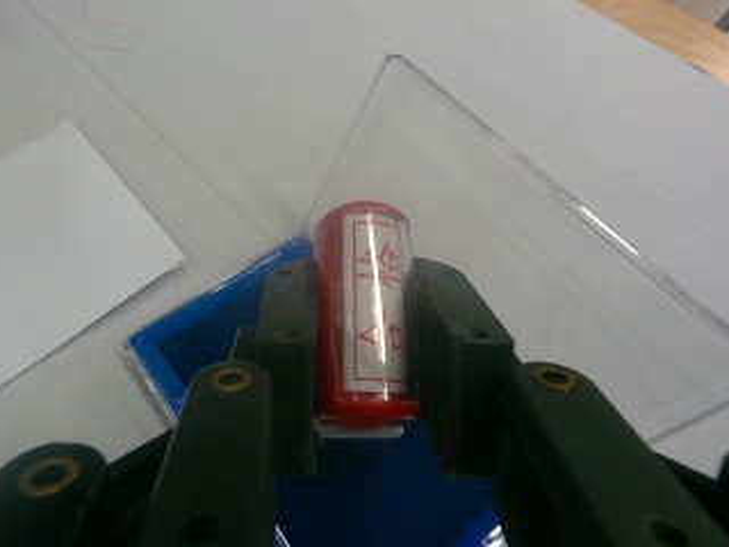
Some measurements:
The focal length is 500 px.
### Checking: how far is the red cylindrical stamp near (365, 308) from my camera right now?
Approximately 90 mm.

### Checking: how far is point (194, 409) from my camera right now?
Approximately 62 mm.

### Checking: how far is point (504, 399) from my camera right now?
Approximately 75 mm.

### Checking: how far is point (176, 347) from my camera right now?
Approximately 179 mm.

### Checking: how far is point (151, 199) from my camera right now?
Approximately 227 mm.

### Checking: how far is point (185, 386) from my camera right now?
Approximately 174 mm.

